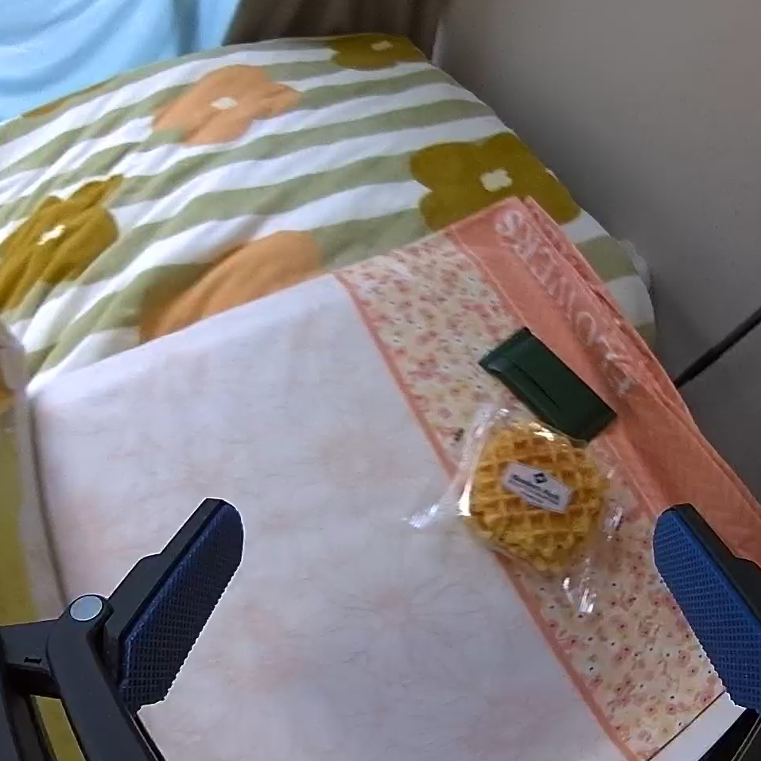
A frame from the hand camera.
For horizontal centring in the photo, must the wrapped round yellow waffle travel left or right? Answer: left
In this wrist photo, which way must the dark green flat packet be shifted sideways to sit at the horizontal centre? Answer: left
